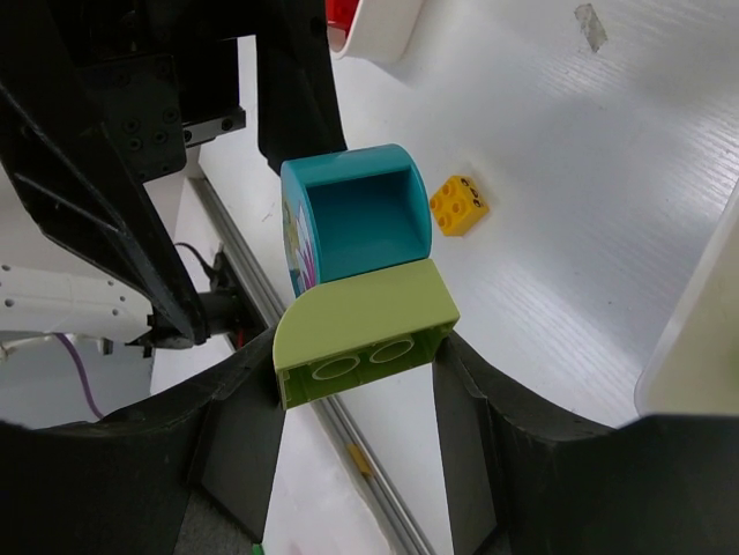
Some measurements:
How far back from the lens is the spot at pixel [226, 489]? -> I'd say 0.082 m.
Find the depth of the spot at pixel [360, 45]. -> I'd estimate 0.344 m.
Estimate the distance that separates the spot at pixel [401, 389] and the spot at pixel [247, 130]. -> roughly 0.412 m
The spot at pixel [247, 130] closer than the spot at pixel [401, 389]? (Y/N) -> N
